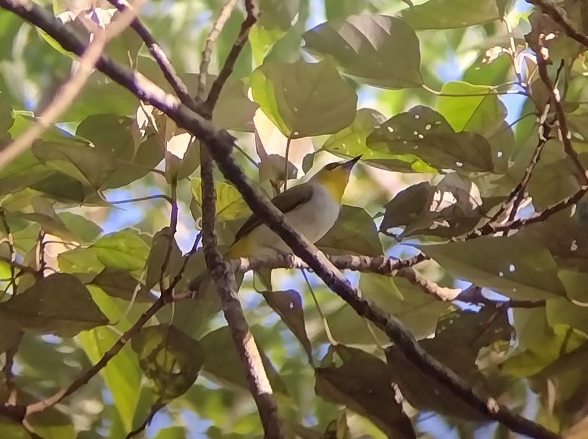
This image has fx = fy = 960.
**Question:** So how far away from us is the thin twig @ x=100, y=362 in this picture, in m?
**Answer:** ~0.413 m

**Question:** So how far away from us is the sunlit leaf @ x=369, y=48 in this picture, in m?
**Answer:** ~0.468 m

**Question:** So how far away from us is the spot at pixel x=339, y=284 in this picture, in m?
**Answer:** ~0.367 m

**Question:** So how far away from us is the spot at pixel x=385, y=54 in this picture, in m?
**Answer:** ~0.469 m

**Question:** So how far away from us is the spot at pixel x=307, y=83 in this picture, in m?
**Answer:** ~0.442 m

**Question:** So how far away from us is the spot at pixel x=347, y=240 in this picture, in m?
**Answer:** ~0.480 m

